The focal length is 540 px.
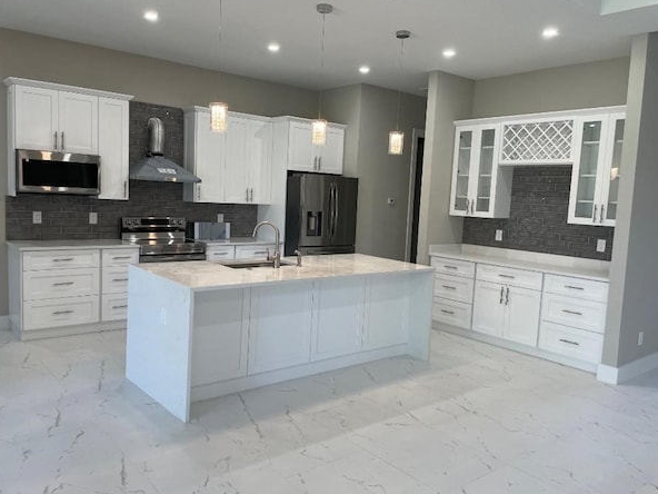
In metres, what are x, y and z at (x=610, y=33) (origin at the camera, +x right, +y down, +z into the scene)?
(2.32, -1.75, 4.51)

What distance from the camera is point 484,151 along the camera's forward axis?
6001 mm

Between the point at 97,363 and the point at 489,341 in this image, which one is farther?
the point at 489,341

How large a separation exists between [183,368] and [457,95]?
451 cm

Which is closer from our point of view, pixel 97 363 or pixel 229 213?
pixel 97 363

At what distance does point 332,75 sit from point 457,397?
411cm

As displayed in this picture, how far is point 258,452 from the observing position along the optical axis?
305 cm

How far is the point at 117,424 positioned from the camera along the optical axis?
3305 mm

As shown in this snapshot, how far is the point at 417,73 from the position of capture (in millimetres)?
6235

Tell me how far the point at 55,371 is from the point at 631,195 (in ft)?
15.8

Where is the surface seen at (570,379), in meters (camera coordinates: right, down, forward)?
(2.07, 1.14, 4.63)

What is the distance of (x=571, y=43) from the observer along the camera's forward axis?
4857 mm

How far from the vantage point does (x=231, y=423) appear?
11.2 ft

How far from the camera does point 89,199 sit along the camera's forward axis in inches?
222

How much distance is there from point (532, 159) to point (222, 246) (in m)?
3.42

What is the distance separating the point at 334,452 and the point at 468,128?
4.19 metres

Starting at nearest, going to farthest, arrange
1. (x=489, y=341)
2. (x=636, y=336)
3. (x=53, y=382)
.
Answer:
(x=53, y=382) → (x=636, y=336) → (x=489, y=341)

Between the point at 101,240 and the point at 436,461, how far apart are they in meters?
4.10

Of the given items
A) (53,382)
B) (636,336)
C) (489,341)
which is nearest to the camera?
(53,382)

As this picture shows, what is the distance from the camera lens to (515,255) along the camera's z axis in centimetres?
602

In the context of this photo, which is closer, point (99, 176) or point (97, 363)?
point (97, 363)

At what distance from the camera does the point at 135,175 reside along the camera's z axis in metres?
5.58

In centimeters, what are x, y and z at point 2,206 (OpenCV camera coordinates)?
(-314, -39, 519)
